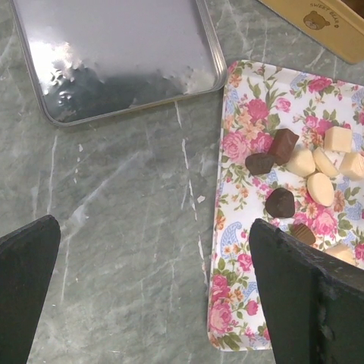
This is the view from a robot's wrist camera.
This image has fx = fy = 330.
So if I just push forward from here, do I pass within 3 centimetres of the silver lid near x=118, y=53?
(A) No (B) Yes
A
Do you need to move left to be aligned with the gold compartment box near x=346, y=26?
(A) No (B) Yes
A
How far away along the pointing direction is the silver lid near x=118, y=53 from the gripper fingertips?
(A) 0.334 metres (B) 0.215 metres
B
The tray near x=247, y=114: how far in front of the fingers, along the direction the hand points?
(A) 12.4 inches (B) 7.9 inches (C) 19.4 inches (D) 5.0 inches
B
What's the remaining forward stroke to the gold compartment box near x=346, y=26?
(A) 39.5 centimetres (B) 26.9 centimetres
B
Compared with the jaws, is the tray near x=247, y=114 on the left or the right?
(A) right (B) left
A
